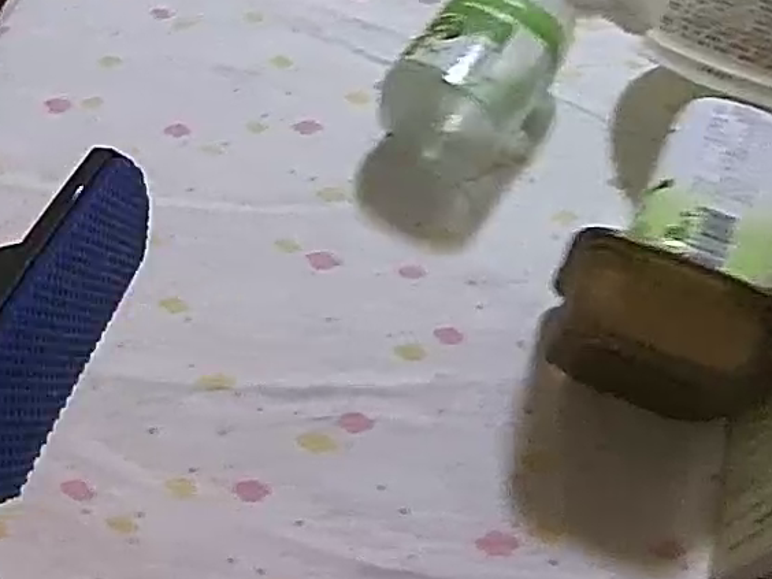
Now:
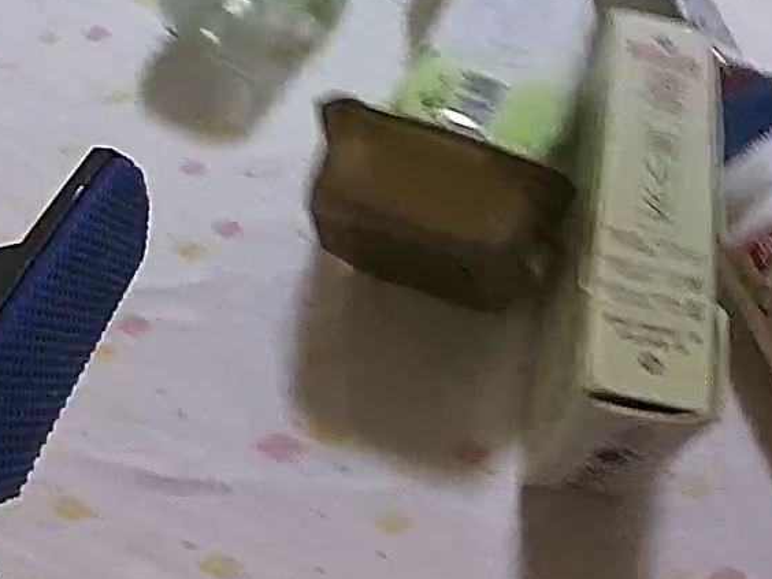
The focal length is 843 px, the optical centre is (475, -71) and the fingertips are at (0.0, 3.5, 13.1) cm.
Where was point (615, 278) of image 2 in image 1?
out of view
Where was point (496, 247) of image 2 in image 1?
[730, 371]
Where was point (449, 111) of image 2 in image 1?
[691, 244]
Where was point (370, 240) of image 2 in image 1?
[613, 360]
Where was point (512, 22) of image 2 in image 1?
[735, 158]
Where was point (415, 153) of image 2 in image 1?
[664, 284]
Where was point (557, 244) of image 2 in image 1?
out of view
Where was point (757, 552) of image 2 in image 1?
out of view
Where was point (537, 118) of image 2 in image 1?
[763, 251]
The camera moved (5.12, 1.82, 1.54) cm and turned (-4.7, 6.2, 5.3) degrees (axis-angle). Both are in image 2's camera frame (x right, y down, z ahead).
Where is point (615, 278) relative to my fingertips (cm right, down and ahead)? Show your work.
Same point in image 1: out of view, so can't triangulate
Depth ≈ 16.8 cm
Right of the camera ≈ 3.0 cm
Down from the camera ≈ 7.5 cm
From the fingertips = (right, down, depth) − fingertips = (3.0, 7.5, 16.8) − (0.0, 3.5, 13.1) = (3.0, 4.0, 3.7) cm
Would the fingertips close on that exact spot? no
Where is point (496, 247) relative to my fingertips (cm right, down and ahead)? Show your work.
Same point in image 1: (730, 371)
Lens distortion: too large to triangulate
Depth ≈ 19.0 cm
Right of the camera ≈ 0.5 cm
Down from the camera ≈ 7.5 cm
From the fingertips = (right, down, depth) − fingertips = (0.5, 7.5, 19.0) − (0.0, 3.5, 13.1) = (0.5, 4.0, 5.9) cm
Would the fingertips close on that exact spot? no
